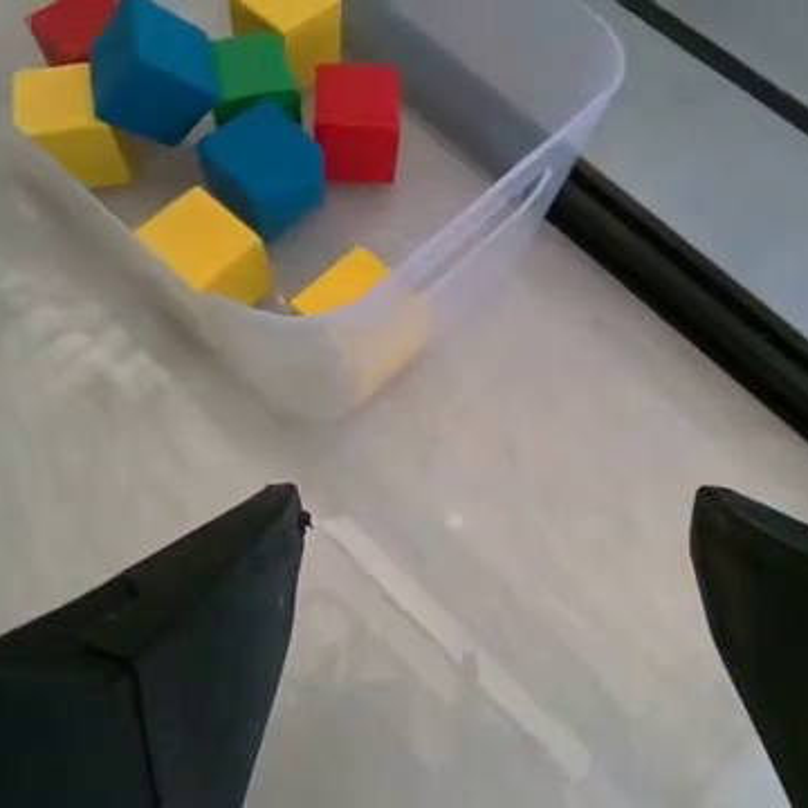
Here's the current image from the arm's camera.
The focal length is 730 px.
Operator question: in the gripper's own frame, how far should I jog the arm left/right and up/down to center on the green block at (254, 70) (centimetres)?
7.0 centimetres left, 7.5 centimetres up
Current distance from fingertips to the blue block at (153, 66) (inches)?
7.7 inches
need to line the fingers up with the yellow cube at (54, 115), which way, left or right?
left
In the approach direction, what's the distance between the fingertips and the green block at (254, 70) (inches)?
7.2 inches
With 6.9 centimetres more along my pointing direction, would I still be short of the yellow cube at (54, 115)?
yes
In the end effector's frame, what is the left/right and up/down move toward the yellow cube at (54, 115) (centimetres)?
13.4 centimetres left, 6.0 centimetres up
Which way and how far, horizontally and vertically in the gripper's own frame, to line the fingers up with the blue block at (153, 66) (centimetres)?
9.6 centimetres left, 7.4 centimetres up
